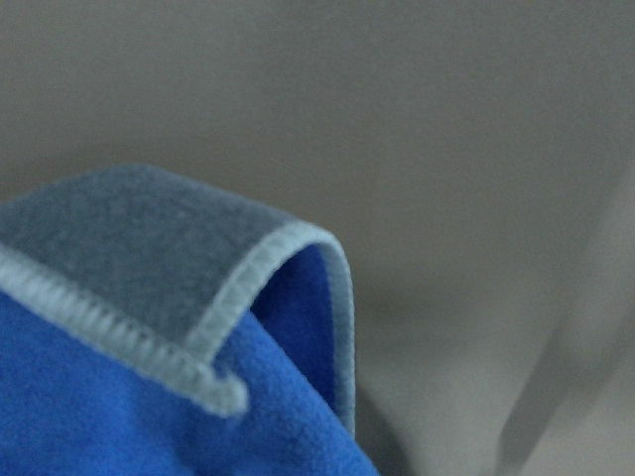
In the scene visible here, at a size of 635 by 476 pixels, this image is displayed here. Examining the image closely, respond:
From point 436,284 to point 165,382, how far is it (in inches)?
3.22

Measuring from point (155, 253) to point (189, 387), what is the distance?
0.082 feet

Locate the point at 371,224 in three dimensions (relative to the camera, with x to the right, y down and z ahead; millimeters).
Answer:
(14, -3, 125)

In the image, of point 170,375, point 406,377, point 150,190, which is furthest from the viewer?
point 406,377

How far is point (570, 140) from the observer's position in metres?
0.118

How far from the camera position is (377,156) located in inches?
4.69

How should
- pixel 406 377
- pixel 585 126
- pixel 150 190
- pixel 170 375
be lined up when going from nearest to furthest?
pixel 170 375, pixel 150 190, pixel 585 126, pixel 406 377

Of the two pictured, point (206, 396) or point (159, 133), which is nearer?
point (206, 396)

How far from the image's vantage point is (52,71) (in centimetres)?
11.2

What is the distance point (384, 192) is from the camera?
122mm

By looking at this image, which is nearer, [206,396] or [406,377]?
[206,396]

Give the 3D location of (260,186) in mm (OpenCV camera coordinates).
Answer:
(-15, -13, 122)

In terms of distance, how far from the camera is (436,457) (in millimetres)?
153

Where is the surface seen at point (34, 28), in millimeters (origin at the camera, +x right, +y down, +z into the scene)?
(-68, -50, 109)

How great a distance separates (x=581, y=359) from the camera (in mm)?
140

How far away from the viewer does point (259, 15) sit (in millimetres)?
108

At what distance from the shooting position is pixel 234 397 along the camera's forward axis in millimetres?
84

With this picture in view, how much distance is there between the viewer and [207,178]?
12.1 centimetres

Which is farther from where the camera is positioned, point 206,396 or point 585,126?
point 585,126

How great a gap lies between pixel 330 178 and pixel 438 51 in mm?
40

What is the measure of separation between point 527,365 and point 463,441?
1.33 inches

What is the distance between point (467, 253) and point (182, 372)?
0.278 ft
